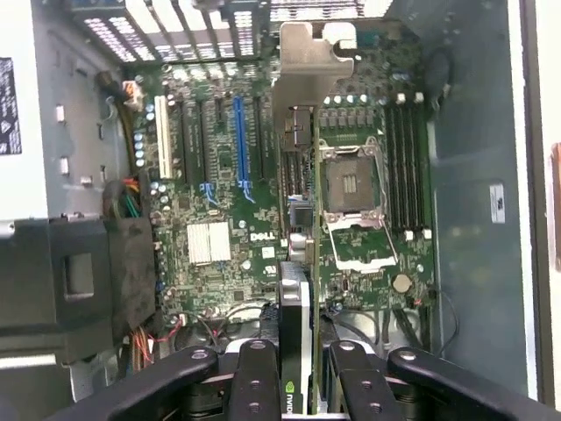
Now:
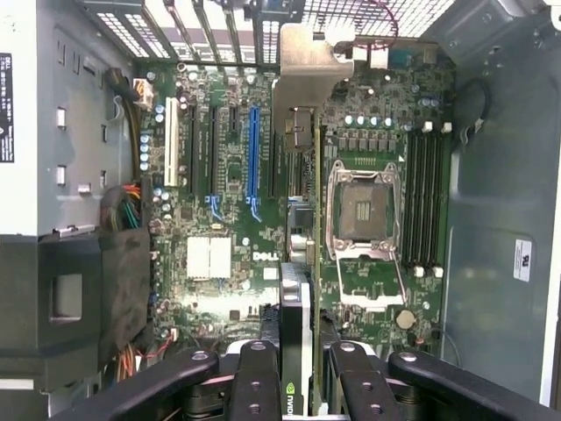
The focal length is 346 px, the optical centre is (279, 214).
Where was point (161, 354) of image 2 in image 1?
[173, 338]
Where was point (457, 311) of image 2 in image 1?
[449, 270]
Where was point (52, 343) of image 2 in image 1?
[69, 317]
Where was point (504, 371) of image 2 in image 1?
[494, 310]
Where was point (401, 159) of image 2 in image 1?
[379, 132]
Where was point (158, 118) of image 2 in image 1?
[149, 117]
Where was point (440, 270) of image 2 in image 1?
[429, 232]
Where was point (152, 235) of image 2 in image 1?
[154, 226]
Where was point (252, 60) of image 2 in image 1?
[232, 55]
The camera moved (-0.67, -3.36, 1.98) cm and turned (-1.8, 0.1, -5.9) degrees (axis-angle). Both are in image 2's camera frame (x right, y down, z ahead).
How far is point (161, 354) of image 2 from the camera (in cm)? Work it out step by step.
Same point in image 1: (173, 338)
Lens distortion: small
With the camera's turn undone = (173, 338) rotated by (1.8, -0.1, 5.9) degrees = (162, 315)
Shift in y = 315 - 354 = -39 px
Pixels from centre = 315 - 214 = 101 px
Depth = (focal length * move down - pixels from centre * move ahead) / shift = (346 * (-3.36) - 101 * 1.98) / (-39) = (-1162.56 - 199.98) / (-39) = -1362.54 / (-39) = 34.9 cm
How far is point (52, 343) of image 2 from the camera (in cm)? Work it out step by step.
Same point in image 1: (69, 317)
Lens distortion: small
With the camera's turn undone = (69, 317) rotated by (1.8, -0.1, 5.9) degrees = (61, 283)
Shift in y = 283 - 343 = -60 px
Pixels from centre = 283 - 214 = 69 px
Depth = (focal length * move down - pixels from centre * move ahead) / shift = (346 * (-3.36) - 69 * 1.98) / (-60) = (-1162.56 - 136.62) / (-60) = -1299.18 / (-60) = 21.7 cm
